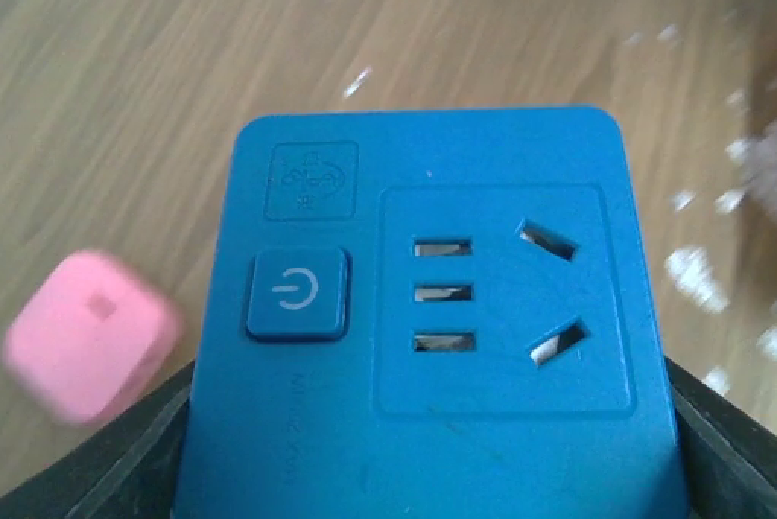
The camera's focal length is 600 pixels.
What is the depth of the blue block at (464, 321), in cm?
7.6
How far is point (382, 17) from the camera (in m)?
0.308
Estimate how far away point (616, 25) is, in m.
0.282
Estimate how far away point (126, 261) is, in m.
0.283
